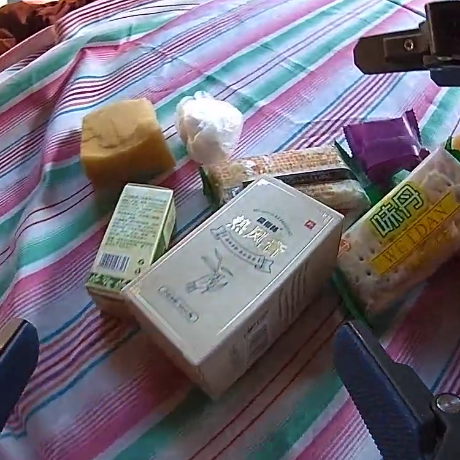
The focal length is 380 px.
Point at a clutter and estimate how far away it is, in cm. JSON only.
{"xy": [209, 123], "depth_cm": 22.1}
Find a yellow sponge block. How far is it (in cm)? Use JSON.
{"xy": [124, 146], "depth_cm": 24.1}
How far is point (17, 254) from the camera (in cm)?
22.4
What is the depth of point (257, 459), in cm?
15.3
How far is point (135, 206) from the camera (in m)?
0.213
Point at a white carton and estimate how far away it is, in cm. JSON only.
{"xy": [229, 289], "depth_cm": 15.4}
